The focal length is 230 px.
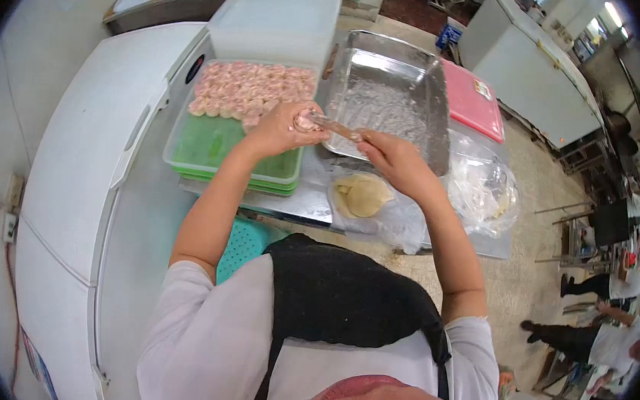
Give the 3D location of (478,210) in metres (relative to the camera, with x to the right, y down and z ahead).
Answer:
(0.403, 0.025, 0.495)

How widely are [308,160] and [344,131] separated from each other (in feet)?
0.837

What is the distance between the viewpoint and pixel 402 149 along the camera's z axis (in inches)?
12.00

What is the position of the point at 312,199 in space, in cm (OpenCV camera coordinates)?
(-1.8, -0.1, 55.3)

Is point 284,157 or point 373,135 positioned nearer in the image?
point 373,135

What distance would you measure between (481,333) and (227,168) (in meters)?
0.420

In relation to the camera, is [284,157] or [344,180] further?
[344,180]

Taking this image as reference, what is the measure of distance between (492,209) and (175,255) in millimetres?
729

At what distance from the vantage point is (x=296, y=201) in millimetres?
553

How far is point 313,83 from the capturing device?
1.577ft

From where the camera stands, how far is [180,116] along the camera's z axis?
1.448 ft

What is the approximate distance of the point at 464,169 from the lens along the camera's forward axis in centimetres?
50.6

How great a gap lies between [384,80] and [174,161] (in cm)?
63.3

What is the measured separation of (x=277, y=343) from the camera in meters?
0.179

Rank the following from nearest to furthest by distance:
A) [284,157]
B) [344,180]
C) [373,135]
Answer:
[373,135] < [284,157] < [344,180]

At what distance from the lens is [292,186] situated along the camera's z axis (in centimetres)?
46.4

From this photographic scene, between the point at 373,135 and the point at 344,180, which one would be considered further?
the point at 344,180

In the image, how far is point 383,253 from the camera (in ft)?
4.503

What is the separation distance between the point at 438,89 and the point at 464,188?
0.336 metres

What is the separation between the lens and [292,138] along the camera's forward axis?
317mm

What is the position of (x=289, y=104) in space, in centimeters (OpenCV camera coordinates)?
(-4.2, -13.2, 30.3)

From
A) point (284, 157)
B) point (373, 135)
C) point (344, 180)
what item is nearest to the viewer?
point (373, 135)

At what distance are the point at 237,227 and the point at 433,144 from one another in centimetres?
66.3
